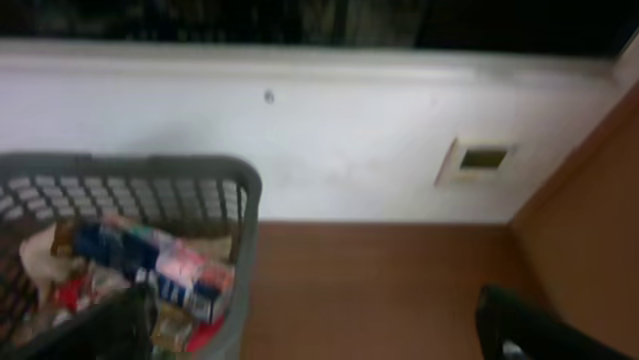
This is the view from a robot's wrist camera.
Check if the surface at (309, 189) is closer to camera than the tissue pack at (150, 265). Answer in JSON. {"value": false}
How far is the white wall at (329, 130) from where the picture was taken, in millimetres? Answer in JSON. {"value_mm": 581}
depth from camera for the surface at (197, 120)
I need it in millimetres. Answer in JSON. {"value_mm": 556}
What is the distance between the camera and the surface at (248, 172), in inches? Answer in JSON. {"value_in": 19.2}
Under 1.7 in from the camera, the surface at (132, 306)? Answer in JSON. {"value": false}
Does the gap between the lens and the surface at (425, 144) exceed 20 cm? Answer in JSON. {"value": true}
